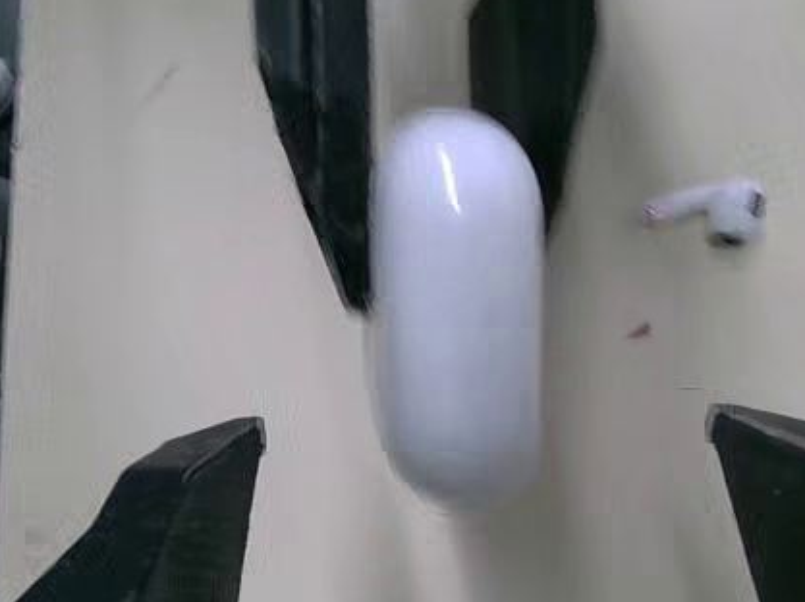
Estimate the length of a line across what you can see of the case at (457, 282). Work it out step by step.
True size ≈ 5.0 cm
Edge pixels: (457, 110), (457, 502)
Apparent size = 502 - 110 = 392 px
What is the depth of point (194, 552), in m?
0.07
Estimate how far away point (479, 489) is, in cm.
9.4
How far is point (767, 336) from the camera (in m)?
0.19
